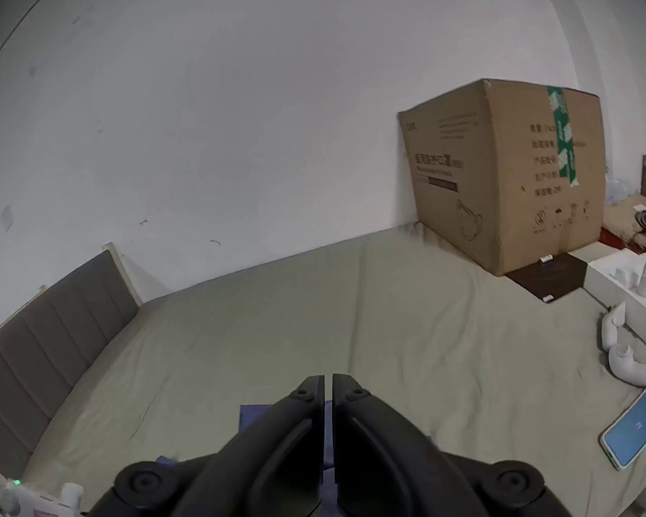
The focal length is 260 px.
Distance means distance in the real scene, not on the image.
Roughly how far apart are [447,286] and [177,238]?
3.720 ft

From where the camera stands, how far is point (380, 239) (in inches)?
40.98

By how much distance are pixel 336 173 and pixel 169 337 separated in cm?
90.5

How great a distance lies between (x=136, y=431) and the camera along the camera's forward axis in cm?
38.8

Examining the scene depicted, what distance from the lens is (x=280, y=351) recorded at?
0.555 m

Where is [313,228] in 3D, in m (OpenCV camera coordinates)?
(-0.044, -0.134, 1.127)

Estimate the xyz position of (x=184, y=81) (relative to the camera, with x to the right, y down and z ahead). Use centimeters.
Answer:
(-59.9, -77.5, 84.5)

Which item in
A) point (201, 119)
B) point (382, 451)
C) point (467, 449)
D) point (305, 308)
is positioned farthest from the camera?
point (201, 119)

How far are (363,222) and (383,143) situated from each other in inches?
14.13

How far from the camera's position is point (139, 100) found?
0.843 m

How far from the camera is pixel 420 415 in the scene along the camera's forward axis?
0.322 metres

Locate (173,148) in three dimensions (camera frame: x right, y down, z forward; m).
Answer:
(-0.657, -0.493, 0.951)

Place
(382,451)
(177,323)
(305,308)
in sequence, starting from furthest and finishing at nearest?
(177,323) > (305,308) > (382,451)

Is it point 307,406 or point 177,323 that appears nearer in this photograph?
point 307,406

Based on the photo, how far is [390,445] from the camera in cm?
5.7

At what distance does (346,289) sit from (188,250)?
0.818 m

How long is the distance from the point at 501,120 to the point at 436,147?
32.1cm

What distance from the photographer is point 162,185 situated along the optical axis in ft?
3.289

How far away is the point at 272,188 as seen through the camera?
1.054m

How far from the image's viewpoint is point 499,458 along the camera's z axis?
0.212 m

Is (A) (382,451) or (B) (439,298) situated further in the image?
(B) (439,298)

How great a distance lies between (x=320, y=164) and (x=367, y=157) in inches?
7.94

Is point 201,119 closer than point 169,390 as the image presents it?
No
